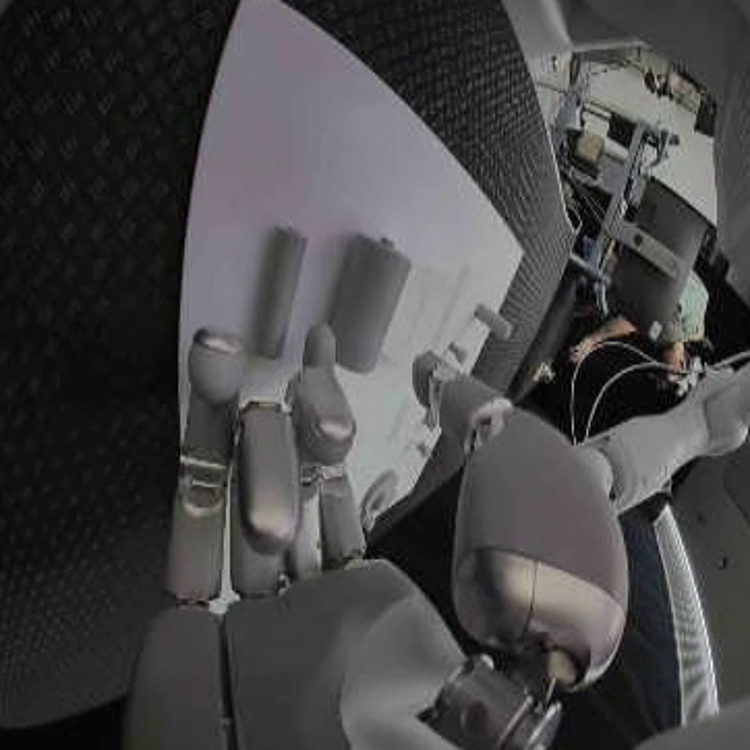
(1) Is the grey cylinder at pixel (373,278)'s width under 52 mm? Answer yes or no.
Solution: Yes
